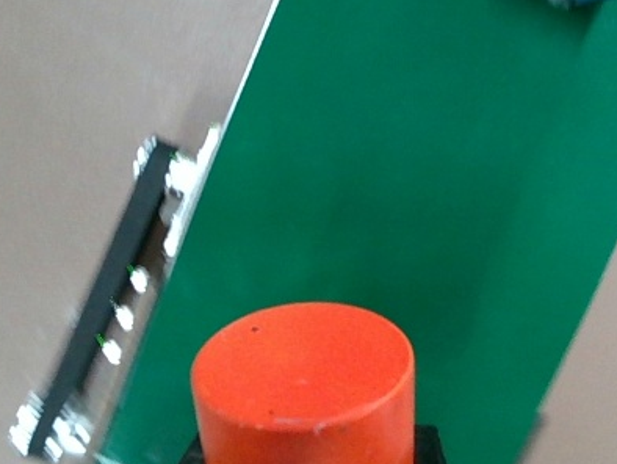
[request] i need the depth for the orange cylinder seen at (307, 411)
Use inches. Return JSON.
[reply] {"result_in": 4}
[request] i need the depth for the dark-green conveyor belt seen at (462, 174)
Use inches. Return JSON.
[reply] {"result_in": 8}
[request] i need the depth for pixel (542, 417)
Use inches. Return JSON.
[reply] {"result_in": 12}
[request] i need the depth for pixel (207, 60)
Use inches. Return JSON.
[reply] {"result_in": 11}
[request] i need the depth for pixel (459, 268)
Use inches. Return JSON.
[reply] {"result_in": 8}
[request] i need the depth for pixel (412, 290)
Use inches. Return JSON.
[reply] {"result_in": 9}
